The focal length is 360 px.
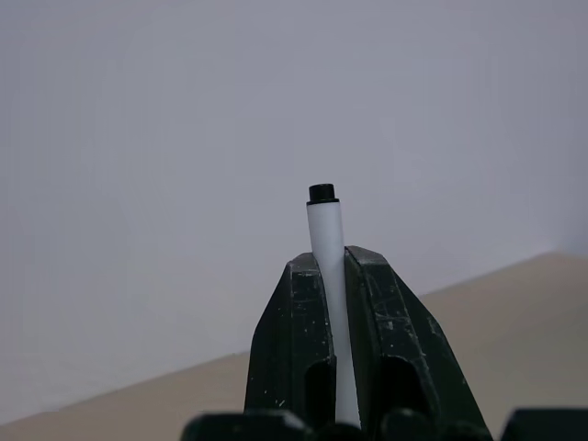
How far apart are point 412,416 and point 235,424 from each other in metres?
0.027

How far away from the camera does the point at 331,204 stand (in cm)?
9.2

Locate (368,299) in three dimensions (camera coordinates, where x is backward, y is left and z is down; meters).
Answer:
(-0.070, -0.014, 0.015)

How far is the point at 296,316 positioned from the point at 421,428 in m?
0.027

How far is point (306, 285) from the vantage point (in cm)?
7.4

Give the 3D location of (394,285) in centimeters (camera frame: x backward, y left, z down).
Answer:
(-7.4, -2.0, 1.3)

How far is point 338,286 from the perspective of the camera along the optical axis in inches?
3.60

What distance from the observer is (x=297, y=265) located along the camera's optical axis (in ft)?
0.276

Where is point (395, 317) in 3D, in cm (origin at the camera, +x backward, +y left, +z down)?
(-6.6, -1.8, 1.7)

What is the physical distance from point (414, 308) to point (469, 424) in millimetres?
20

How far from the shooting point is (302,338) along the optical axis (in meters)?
0.063

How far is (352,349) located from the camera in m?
0.087

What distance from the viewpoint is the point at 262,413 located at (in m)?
0.053

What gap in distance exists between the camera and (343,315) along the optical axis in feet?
0.298

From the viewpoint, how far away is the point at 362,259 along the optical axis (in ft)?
0.275

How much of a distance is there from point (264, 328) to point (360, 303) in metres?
0.020

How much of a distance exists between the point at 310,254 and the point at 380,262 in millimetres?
21
